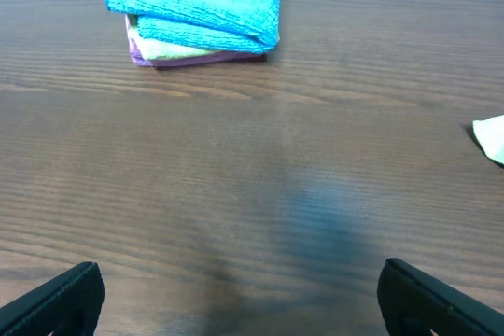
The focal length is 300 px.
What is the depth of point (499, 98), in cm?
28.4
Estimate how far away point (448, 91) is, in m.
0.294
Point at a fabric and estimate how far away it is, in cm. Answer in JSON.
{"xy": [225, 24], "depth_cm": 27.8}
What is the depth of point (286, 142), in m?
0.264
